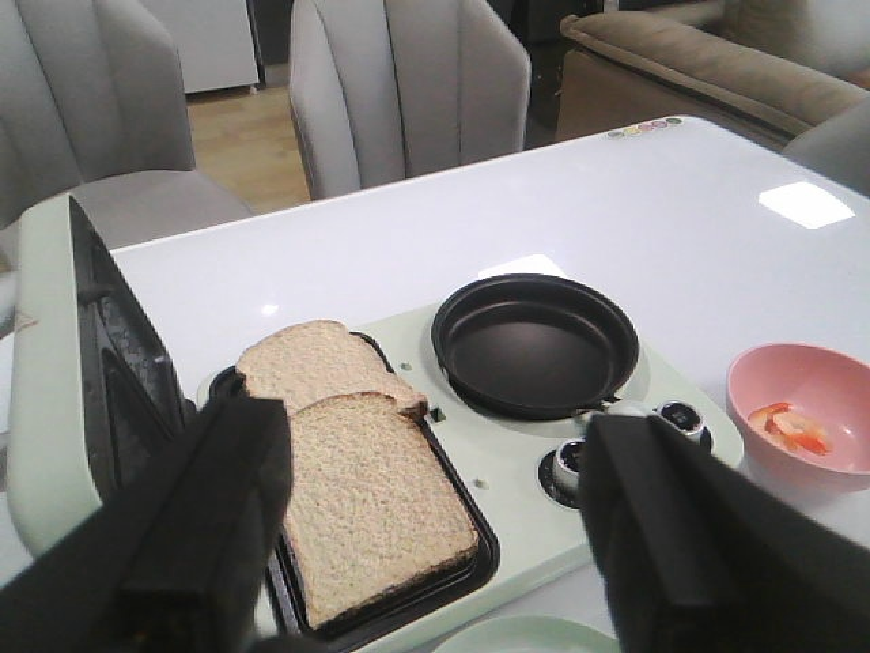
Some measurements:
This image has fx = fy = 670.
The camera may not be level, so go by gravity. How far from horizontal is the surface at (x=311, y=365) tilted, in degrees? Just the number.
3
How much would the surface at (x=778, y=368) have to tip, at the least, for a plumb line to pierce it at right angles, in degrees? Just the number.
62
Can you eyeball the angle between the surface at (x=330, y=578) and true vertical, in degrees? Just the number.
79
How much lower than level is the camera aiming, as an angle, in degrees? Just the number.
40
